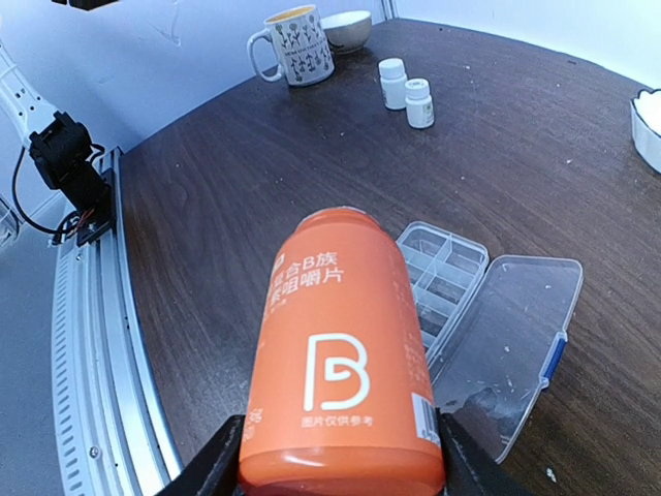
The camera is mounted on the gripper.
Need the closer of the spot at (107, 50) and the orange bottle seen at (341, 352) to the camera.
the orange bottle seen at (341, 352)
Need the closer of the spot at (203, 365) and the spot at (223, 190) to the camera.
the spot at (203, 365)
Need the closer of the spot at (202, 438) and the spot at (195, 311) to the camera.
the spot at (202, 438)
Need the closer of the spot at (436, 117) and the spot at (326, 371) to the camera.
the spot at (326, 371)
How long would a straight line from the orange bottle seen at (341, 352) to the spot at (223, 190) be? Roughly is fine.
about 35cm
